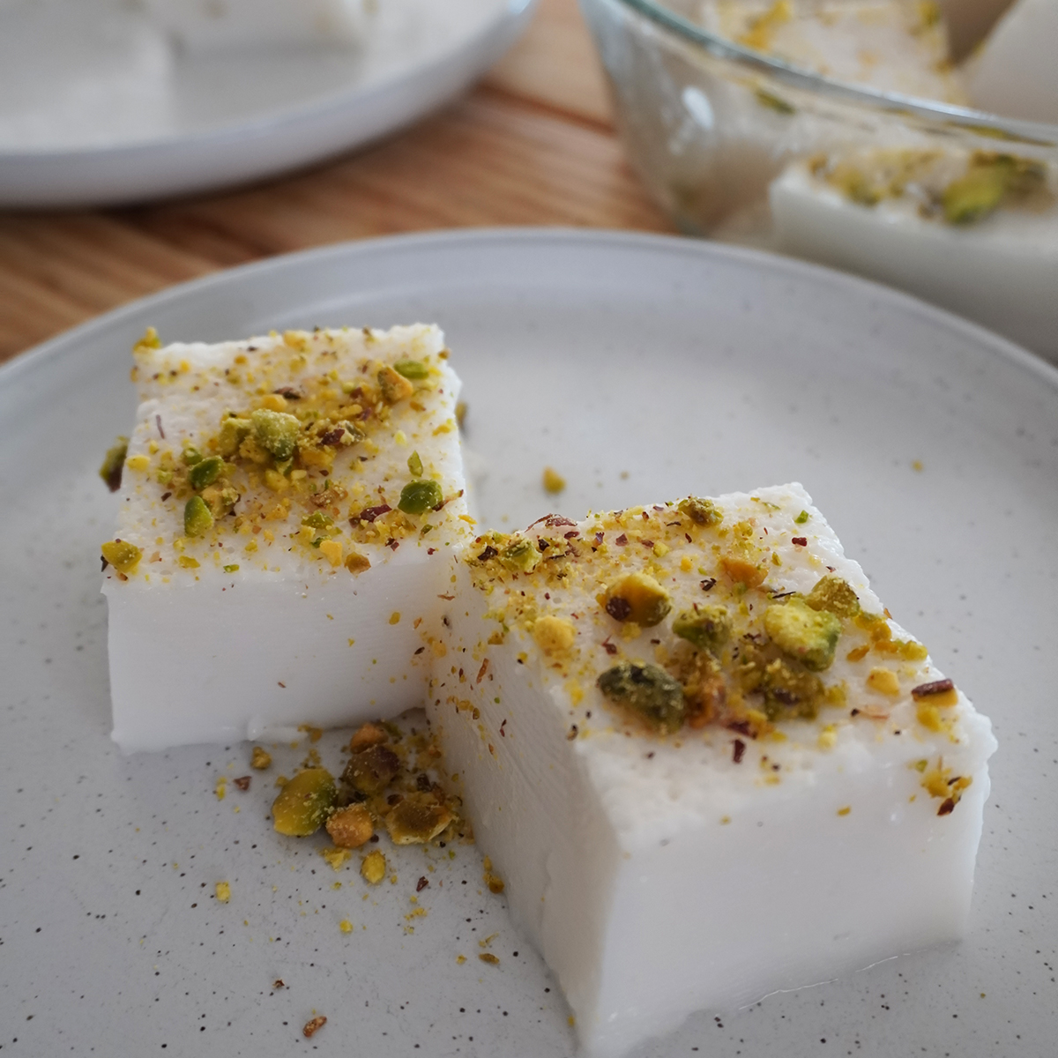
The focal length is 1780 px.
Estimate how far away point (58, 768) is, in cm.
23.7
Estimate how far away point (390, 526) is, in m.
0.23
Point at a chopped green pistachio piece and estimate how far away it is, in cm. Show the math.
Position in the image: (645, 694)
Endpoints: (607, 670), (682, 716)
Span in the image = √((682 - 607)² + (716 - 670)²) = 88 px
Physical span ≈ 1.0 cm
Distance = focal length × physical span / span in the image = 1780 × 1.0 / 88 = 20.2 cm
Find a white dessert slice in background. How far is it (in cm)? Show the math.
Position in the image: (280, 532)
Endpoints: (189, 741), (369, 332)
Span in the image = √((369 - 189)² + (741 - 332)²) = 447 px
Physical span ≈ 6.0 cm
Distance = focal length × physical span / span in the image = 1780 × 6.0 / 447 = 23.9 cm
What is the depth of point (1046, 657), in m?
0.25
